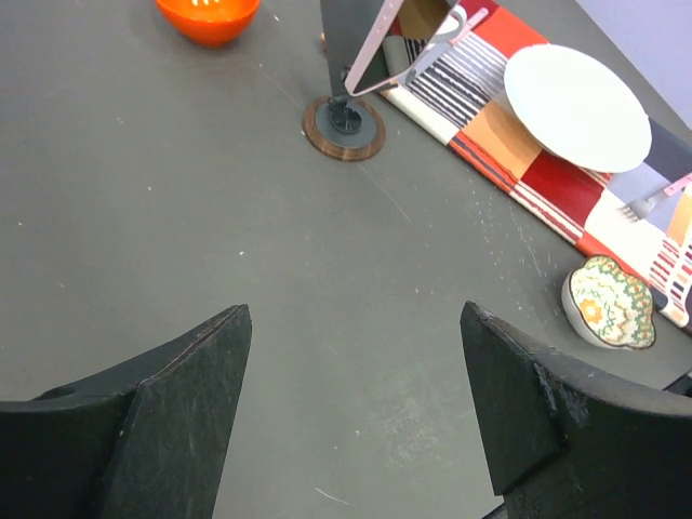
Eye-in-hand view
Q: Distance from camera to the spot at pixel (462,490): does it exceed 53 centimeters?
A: no
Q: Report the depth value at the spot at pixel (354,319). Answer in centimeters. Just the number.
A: 38.3
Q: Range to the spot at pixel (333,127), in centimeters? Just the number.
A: 46.2
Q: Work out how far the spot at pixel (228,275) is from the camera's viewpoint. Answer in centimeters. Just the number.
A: 37.4
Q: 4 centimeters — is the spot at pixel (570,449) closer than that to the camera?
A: no
